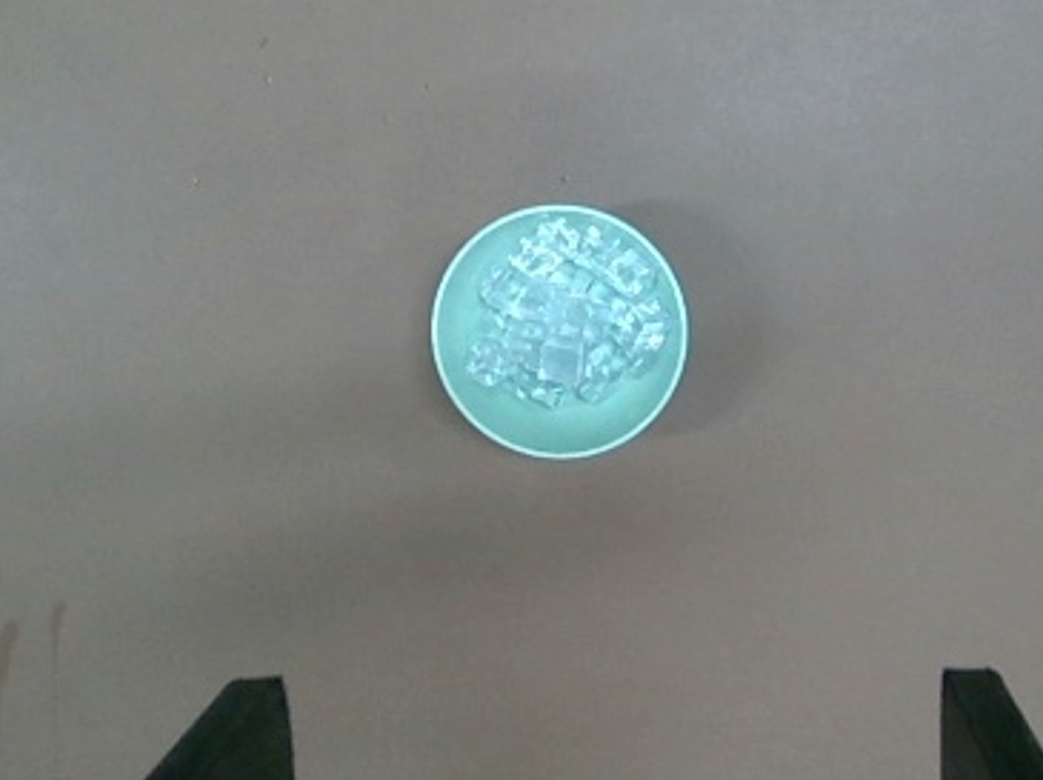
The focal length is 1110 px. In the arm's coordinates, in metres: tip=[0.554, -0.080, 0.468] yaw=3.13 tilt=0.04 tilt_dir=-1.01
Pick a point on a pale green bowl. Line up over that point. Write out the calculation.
Pale green bowl: at (578, 430)
Where the gripper would land: (681, 341)
Gap right in the picture ≈ -0.056 m
Gap up in the picture ≈ -0.050 m
Picture right, in the arm's axes = (cos(yaw), sin(yaw)) = (cos(3.13), sin(3.13)) = (-1.000, 0.012)
Picture up, in the arm's axes = (-sin(yaw), cos(yaw)) = (-0.012, -1.000)
Move = gap right × picture right + gap up × picture up = -0.056 × (-1.000, 0.012) + (-0.050) × (-0.012, -1.000) = (0.057, 0.049) m
Target = tip + move = (0.554, -0.080) + (0.057, 0.049) = (0.611, -0.031) m
Length of the move = √(0.057² + 0.049²) = 0.075 m
Already lined up (within 0.02 m)? 0.075 ≥ 0.02, so no
